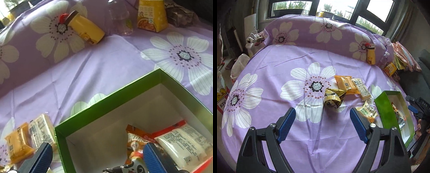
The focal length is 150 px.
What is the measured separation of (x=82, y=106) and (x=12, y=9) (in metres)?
1.18

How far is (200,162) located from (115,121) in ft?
0.55

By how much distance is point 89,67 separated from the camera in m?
0.41

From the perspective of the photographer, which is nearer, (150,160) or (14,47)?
(150,160)

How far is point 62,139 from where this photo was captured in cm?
21.5

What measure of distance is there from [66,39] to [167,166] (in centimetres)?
53.2

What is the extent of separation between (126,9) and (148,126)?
40.8cm

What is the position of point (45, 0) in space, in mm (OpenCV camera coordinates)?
(-260, -395, 530)

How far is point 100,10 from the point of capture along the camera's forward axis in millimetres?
481

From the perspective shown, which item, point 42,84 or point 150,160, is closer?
point 150,160

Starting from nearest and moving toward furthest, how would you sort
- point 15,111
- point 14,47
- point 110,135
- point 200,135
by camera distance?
1. point 200,135
2. point 110,135
3. point 15,111
4. point 14,47

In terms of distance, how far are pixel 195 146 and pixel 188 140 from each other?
0.048 ft

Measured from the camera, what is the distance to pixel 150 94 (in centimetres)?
26.5

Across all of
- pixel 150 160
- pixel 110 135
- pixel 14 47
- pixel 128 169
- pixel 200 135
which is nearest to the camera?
pixel 150 160

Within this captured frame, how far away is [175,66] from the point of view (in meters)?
0.33

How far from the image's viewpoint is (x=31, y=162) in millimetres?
77

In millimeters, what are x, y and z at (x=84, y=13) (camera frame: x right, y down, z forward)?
(-76, -275, 487)

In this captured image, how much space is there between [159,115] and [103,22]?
1.288ft

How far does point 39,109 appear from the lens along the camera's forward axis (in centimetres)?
35.8

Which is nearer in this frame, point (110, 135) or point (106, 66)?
point (110, 135)

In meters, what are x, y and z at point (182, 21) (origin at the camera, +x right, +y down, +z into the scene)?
(0.282, -0.249, 0.448)

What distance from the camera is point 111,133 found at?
0.26 metres

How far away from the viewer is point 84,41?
1.715ft
